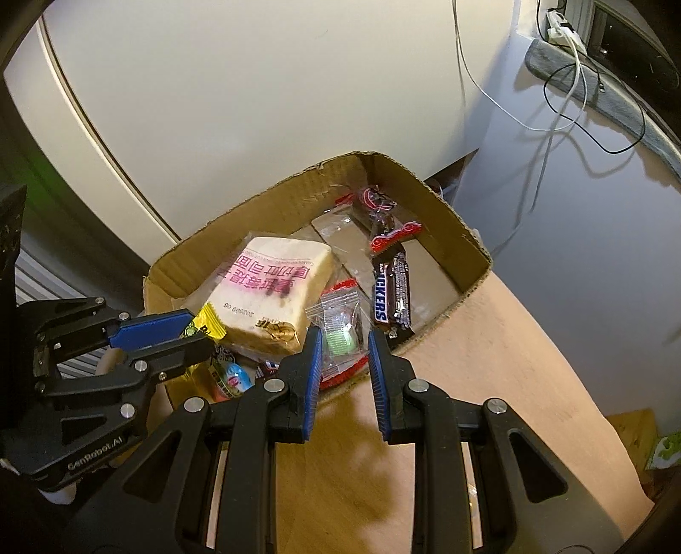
The distance between the lens and the point at (303,468) is 168mm.
The distance between the lens and the point at (301,70) is 184mm.
The distance between the lens and the point at (190,119) is 159mm.
